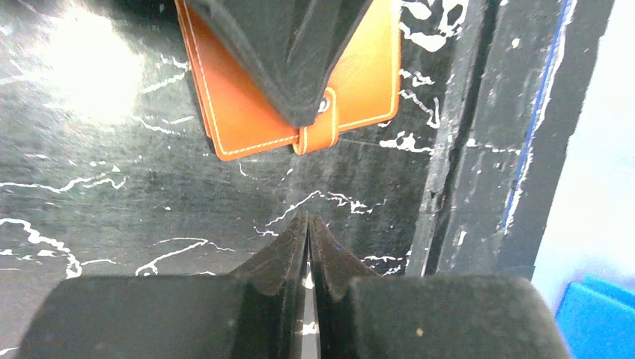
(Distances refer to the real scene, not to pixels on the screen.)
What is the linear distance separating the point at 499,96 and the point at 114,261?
0.889 ft

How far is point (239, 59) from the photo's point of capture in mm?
116

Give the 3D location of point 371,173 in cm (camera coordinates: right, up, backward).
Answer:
(3.7, 0.6, -20.4)

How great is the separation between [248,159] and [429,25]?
13.7 centimetres

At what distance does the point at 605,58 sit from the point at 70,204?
1.301 feet

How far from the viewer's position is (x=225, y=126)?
154 millimetres

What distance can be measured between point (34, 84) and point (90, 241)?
0.233 ft

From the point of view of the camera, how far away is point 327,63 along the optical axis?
136mm

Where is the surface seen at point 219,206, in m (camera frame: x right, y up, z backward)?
(-0.049, -0.013, -0.171)

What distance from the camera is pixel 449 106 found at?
22.7cm

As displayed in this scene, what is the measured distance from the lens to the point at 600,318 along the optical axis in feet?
1.005

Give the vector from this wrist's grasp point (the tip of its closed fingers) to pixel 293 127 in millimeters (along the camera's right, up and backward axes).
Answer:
(-6, 44, -3)

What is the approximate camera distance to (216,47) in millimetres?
143

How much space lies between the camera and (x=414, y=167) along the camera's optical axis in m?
0.217

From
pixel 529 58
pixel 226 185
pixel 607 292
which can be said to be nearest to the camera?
pixel 226 185

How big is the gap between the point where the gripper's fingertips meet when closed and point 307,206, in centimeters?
4.3

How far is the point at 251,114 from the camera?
15.7cm

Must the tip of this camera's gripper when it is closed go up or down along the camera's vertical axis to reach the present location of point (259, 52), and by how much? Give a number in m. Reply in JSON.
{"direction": "up", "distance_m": 0.063}

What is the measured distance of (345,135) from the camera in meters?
0.191

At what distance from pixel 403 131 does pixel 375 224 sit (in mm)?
63

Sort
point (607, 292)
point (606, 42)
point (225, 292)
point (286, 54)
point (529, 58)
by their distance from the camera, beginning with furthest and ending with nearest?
point (607, 292), point (606, 42), point (529, 58), point (286, 54), point (225, 292)

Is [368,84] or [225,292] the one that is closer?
[225,292]

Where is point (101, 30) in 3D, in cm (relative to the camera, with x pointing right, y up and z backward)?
(-8.8, 6.4, -13.3)

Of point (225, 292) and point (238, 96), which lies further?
point (238, 96)

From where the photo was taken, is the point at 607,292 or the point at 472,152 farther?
the point at 607,292

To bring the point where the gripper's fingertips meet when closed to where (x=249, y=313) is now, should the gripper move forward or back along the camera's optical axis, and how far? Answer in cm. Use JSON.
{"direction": "back", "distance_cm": 10.5}

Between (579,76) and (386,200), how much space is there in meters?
0.203
